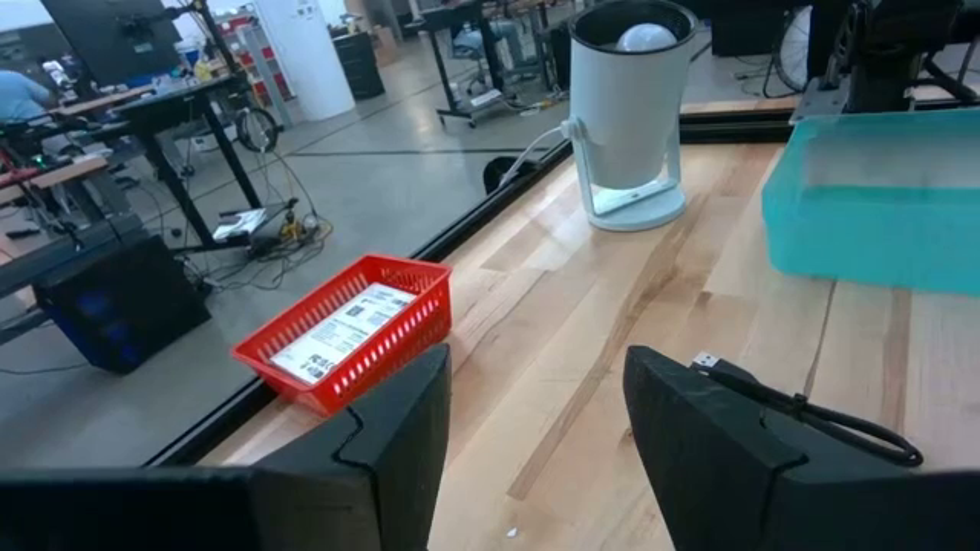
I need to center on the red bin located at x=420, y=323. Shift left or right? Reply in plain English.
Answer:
To bring the tool in line with the red bin located at x=420, y=323, nudge it left.
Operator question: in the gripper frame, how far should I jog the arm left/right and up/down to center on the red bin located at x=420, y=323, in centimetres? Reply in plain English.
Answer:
To center the red bin located at x=420, y=323 on the tool axis, the gripper moves 8.4 centimetres to the left and 14.8 centimetres down.
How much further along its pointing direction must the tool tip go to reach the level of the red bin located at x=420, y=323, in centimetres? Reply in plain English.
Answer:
In the gripper's forward direction, the gap from the tips to the red bin located at x=420, y=323 measures 34.6 centimetres.
